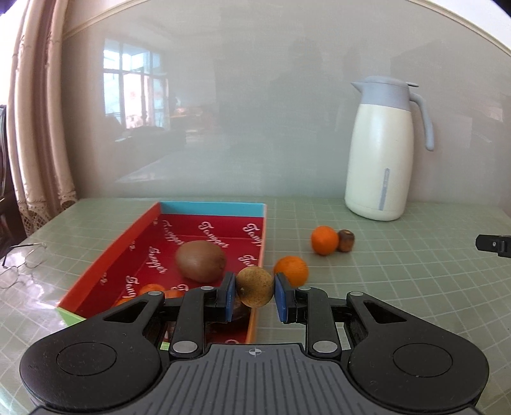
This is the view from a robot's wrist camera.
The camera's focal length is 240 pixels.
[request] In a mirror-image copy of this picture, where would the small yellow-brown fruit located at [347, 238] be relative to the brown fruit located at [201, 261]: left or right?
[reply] Left
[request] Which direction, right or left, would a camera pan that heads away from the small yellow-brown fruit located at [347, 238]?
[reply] Left
